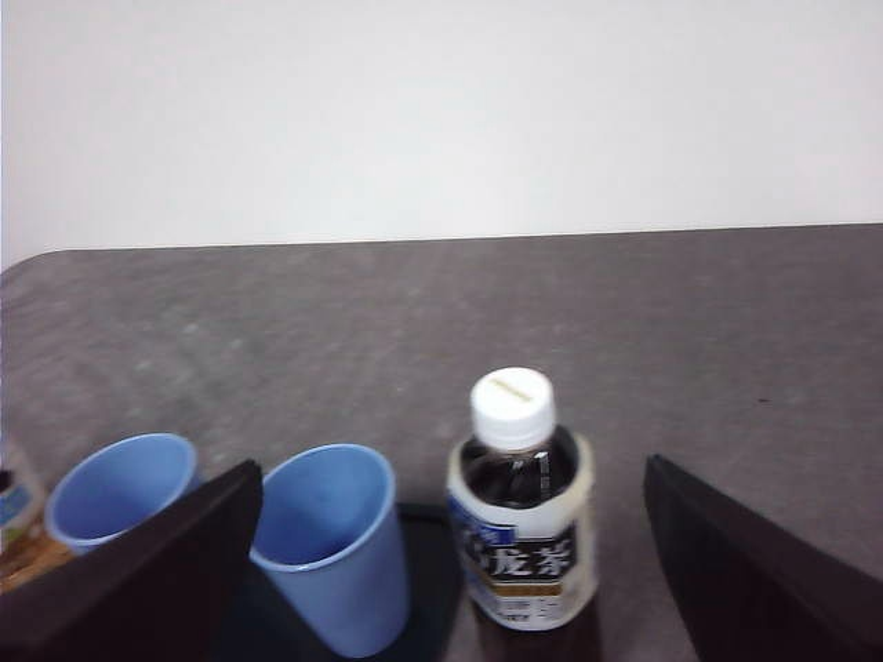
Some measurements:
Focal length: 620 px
What width must the gripper clear to close on the bottle seen at (522,476)? Reply in plain English. -> It measures about 55 mm.
I want to know how far the bottle seen at (522,476) is from the camera. Reply in plain English. -> Approximately 237 mm.
